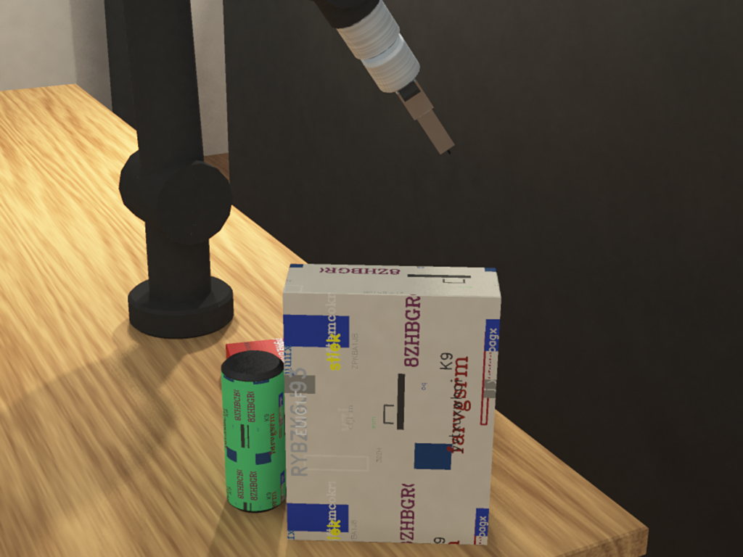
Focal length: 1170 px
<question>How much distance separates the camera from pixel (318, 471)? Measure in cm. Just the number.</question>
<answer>94.5</answer>
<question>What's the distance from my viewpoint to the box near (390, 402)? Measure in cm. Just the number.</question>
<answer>91.8</answer>
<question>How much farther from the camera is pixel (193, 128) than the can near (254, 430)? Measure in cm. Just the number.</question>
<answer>30.2</answer>
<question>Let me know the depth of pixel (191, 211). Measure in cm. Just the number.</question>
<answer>128.5</answer>
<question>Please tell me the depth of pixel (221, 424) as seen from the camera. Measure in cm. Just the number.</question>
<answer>114.9</answer>
